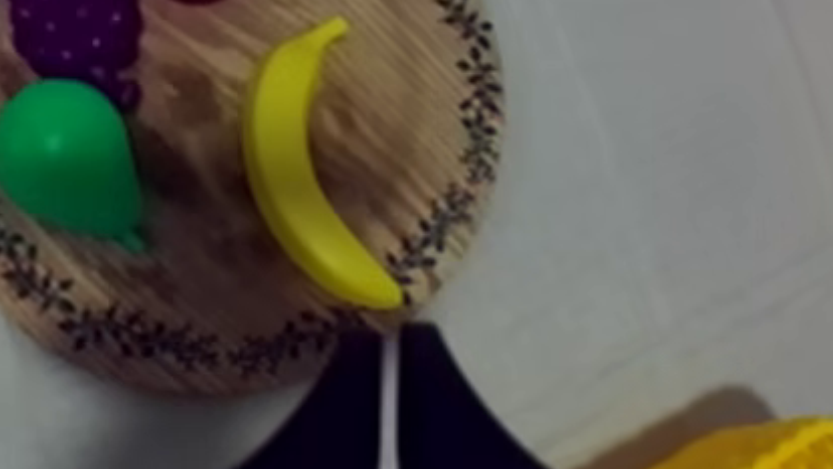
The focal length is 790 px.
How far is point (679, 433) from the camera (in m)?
0.444
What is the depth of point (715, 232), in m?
0.468
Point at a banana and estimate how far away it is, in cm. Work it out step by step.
Location: (316, 238)
Opposite edges: (286, 40), (337, 295)
Span in pixels = sqrt((337 - 286)^2 + (295 - 40)^2) = 260 px
True span ≈ 12.4 cm
Depth = focal length * true span / span in pixels = 790 * 12.4 / 260 = 37.7 cm
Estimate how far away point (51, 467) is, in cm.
33.0
